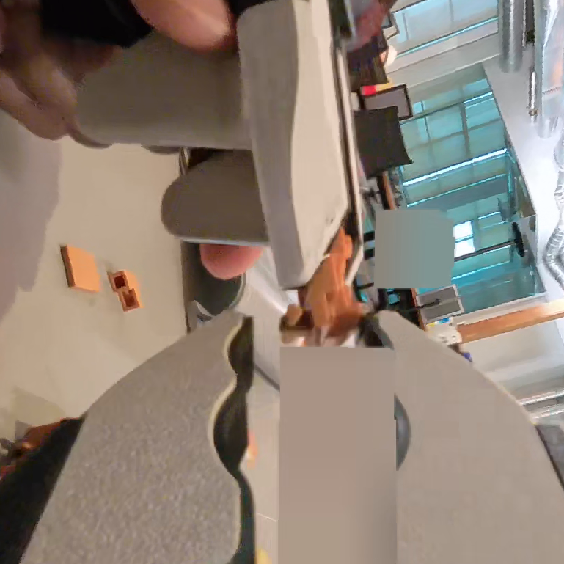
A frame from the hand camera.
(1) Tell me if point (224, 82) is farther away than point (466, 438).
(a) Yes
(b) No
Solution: a
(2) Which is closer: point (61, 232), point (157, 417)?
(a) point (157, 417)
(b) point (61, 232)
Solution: a
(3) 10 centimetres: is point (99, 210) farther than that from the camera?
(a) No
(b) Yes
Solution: b
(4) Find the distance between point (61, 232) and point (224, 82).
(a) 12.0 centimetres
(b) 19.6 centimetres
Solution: a
